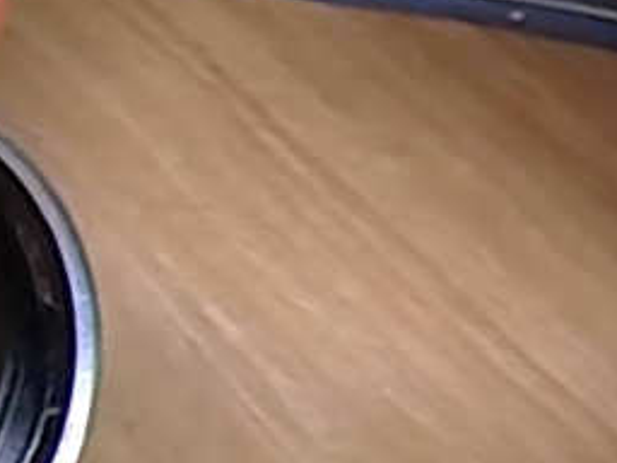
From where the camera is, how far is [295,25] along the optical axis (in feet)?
1.68

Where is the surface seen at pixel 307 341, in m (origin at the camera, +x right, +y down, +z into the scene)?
(0.000, 0.034, 0.434)

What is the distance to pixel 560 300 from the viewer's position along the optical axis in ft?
1.45

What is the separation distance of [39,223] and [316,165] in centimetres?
27.3

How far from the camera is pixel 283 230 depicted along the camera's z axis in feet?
1.49

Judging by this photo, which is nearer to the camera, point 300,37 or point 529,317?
point 529,317

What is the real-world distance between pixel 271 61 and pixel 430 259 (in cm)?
10.1

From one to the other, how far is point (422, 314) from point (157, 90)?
0.12m

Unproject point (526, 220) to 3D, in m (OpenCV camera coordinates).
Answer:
(0.070, -0.003, 0.456)

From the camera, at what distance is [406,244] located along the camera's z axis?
453 mm

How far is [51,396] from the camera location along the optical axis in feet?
0.64

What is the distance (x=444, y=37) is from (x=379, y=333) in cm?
12.6

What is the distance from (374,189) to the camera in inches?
18.24

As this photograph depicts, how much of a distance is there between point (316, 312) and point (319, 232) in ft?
0.10

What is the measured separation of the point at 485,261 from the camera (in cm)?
44.9

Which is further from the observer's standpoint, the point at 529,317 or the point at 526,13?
the point at 526,13

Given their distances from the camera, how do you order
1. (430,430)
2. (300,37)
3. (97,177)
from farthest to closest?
(300,37), (97,177), (430,430)

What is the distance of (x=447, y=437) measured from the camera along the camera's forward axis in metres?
0.41

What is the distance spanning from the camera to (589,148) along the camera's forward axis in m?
0.48

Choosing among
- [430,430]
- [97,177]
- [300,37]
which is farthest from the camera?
[300,37]

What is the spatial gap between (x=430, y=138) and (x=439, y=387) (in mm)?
95

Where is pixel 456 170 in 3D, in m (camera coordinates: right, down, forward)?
(0.049, -0.020, 0.468)

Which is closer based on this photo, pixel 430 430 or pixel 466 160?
pixel 430 430
